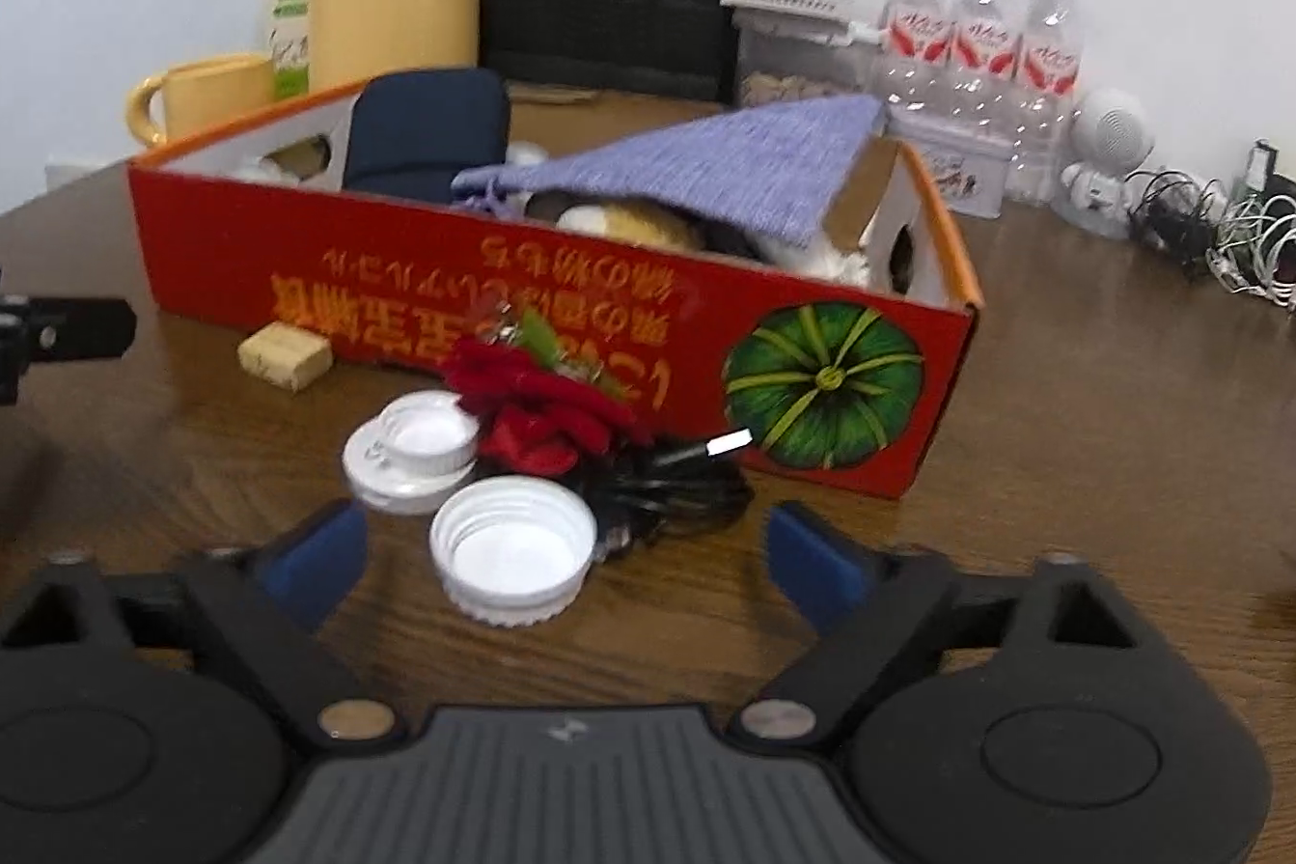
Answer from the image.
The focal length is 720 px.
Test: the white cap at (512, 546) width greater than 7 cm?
No.
